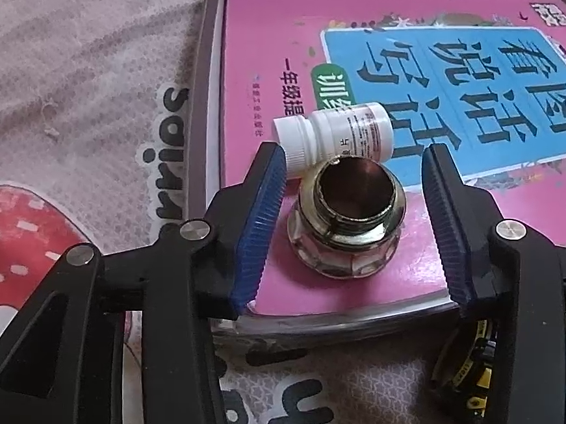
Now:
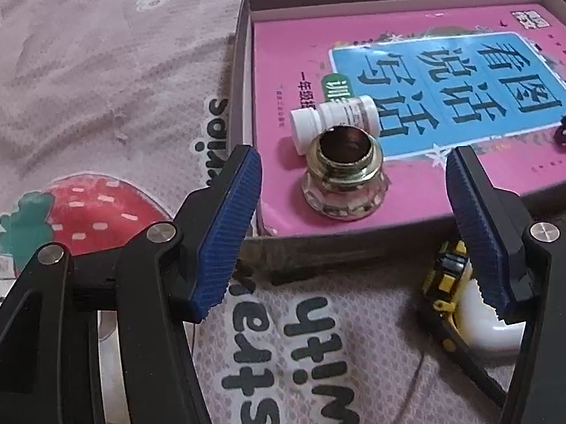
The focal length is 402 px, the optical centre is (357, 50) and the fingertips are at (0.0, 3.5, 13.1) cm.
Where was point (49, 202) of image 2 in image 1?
out of view
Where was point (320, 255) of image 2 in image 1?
[312, 335]
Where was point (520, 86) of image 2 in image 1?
[549, 97]
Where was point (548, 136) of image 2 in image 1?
out of view
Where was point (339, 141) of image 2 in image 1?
[348, 180]
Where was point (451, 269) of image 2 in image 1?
[490, 359]
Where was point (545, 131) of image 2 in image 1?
out of view
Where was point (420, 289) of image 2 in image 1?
[448, 376]
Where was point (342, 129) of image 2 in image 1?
[352, 161]
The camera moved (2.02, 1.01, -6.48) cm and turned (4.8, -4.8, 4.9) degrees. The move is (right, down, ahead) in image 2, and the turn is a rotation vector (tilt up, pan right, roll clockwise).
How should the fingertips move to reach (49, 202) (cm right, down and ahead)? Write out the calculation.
In image 1: out of view, so can't triangulate
Depth: about 16.2 cm
Right of the camera: about -17.0 cm
Down from the camera: about 8.4 cm
From the fingertips = (right, down, depth) - fingertips = (-17.0, 8.4, 16.2) - (0.0, 3.5, 13.1) = (-17.0, 4.9, 3.1) cm
Is that point where the fingertips would close? no
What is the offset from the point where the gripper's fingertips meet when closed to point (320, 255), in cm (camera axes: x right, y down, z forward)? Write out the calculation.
In image 1: (312, 335)
Lens distortion: too large to triangulate
Depth: about 15.9 cm
Right of the camera: about -1.6 cm
Down from the camera: about 9.0 cm
From the fingertips = (right, down, depth) - fingertips = (-1.6, 9.0, 15.9) - (0.0, 3.5, 13.1) = (-1.6, 5.5, 2.8) cm
Is that point where the fingertips would close? no
